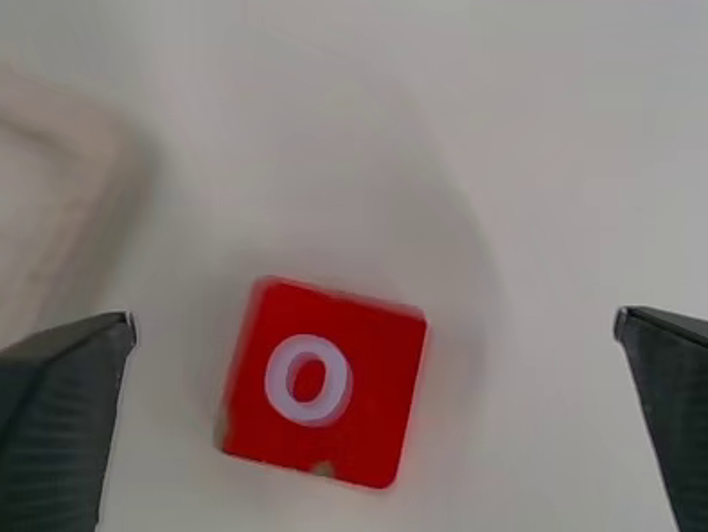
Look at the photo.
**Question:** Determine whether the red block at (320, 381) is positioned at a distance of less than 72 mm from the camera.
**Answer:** nope

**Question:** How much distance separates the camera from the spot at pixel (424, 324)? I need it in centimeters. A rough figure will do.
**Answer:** 14 cm

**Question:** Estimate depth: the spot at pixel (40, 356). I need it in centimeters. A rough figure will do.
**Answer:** 8 cm

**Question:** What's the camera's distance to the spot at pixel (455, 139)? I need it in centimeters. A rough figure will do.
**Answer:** 16 cm

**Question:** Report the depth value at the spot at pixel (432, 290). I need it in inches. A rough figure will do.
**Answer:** 6 in

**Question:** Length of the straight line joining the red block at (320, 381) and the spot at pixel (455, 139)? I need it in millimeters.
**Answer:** 65 mm

